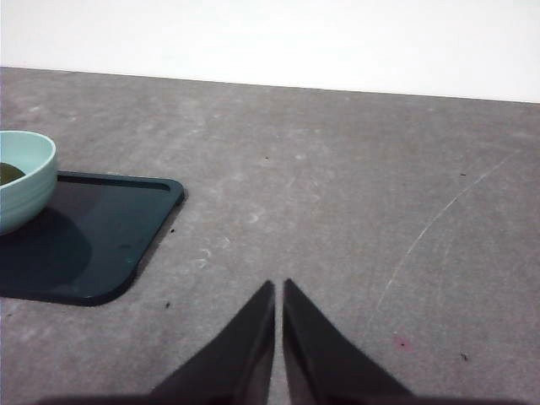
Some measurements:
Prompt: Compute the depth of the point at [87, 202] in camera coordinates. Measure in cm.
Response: 36.1 cm.

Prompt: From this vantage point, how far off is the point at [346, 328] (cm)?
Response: 25.0 cm.

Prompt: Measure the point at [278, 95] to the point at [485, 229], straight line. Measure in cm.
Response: 40.7 cm.

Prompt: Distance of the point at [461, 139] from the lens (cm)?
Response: 50.9 cm.

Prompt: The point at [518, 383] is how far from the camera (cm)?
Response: 22.1 cm.

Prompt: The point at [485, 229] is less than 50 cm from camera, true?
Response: Yes.

